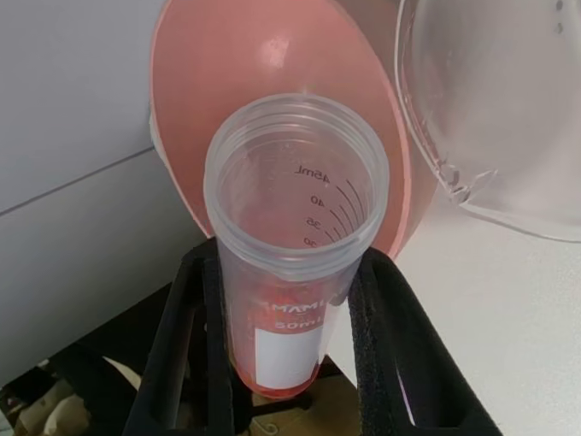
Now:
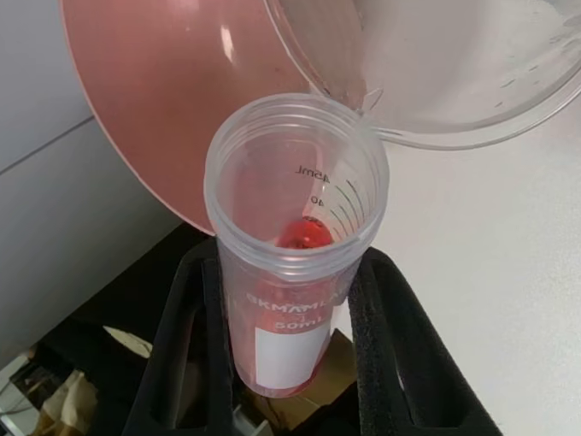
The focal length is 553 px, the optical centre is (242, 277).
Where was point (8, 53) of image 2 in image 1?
[80, 82]
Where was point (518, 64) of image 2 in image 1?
out of view
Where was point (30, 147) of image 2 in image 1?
[78, 173]
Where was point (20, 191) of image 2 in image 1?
[59, 214]
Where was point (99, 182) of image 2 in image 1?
[133, 215]
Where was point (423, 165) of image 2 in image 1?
[479, 244]
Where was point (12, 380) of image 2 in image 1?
out of view
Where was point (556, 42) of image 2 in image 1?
out of view
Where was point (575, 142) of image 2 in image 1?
out of view
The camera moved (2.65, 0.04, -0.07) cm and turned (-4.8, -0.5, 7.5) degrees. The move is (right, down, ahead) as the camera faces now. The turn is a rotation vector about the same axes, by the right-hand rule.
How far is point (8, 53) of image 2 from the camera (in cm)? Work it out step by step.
Same point in image 1: (80, 82)
Lens distortion: small
Corrected for the turn = (80, 82) rotated by (4.8, 0.5, -7.5) degrees = (52, 53)
Parallax in x = 52 - 8 = 44 px
Pixels from centre = 52 - 242 = -190 px
Depth = (focal length · move right - pixels from centre · move ahead) / parallax = (553 · 2.65 - (-190) · (-0.07)) / 44 = (1465.45 - 13.3) / 44 = 1452.15 / 44 = 33.0 cm
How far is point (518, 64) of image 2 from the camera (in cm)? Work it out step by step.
Same point in image 1: out of view, so can't triangulate
Estimated depth ≈ 21.0 cm
